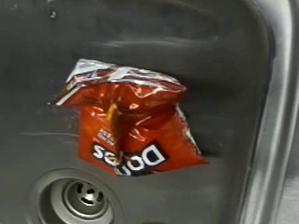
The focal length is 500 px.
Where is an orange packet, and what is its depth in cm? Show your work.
Pixel: (135, 124)
Opposite edges: (112, 64), (142, 175)
Span in pixels = sqrt((142 - 112)^2 + (175 - 64)^2) = 115 px
Real span ≈ 10.7 cm
Depth = focal length * real span / span in pixels = 500 * 10.7 / 115 = 46.5 cm
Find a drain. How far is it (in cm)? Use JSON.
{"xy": [75, 213], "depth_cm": 60.5}
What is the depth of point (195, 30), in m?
0.45
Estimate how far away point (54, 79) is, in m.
0.49
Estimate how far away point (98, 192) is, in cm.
58.0
